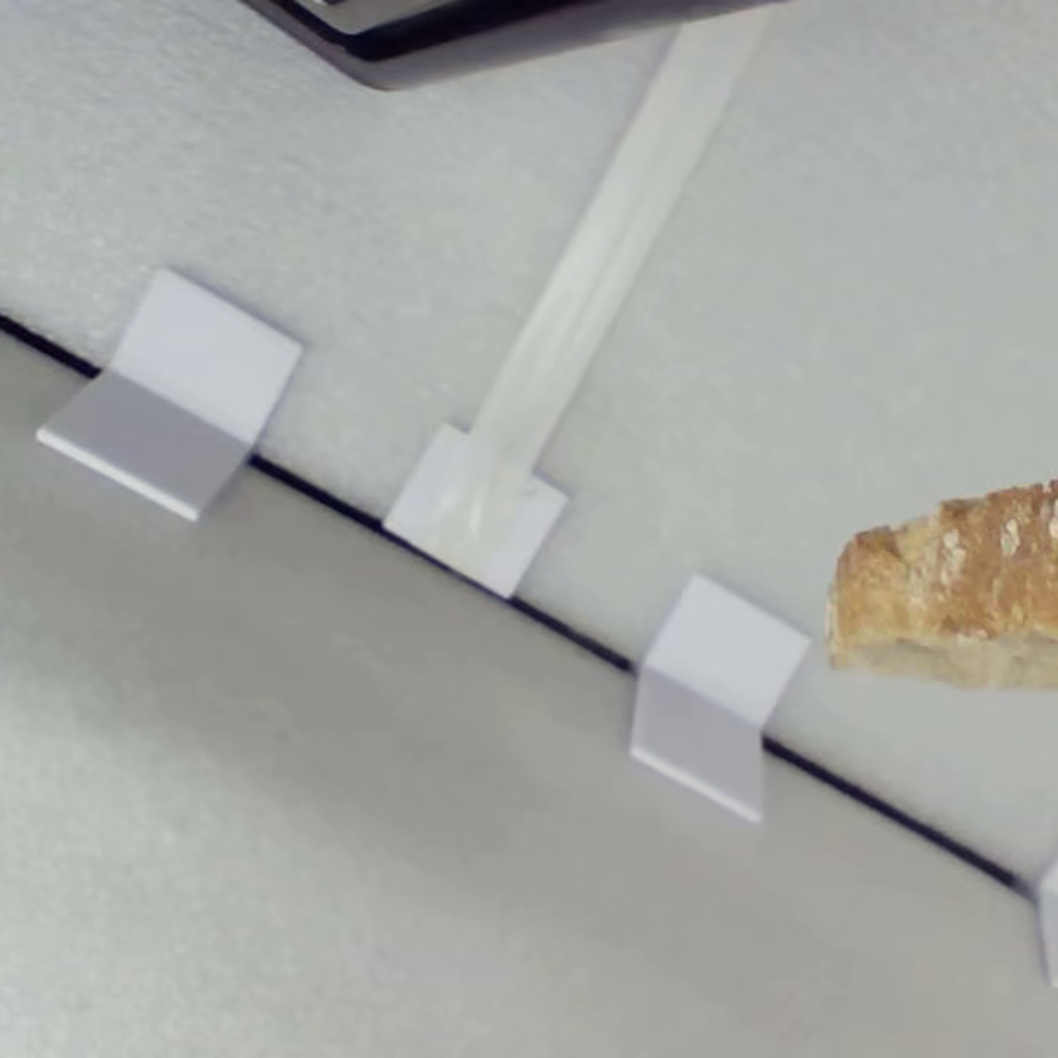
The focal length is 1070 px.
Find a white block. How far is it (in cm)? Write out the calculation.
Pixel: (159, 423)
Edges: (121, 482), (227, 301)
Span in pixels = √((227 - 121)² + (482 - 301)²) = 210 px
Actual span ≈ 9.9 cm
Depth = focal length × actual span / span in pixels = 1070 × 9.9 / 210 = 50.4 cm
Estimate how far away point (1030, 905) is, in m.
0.615
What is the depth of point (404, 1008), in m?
0.400
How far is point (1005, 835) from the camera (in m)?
0.618
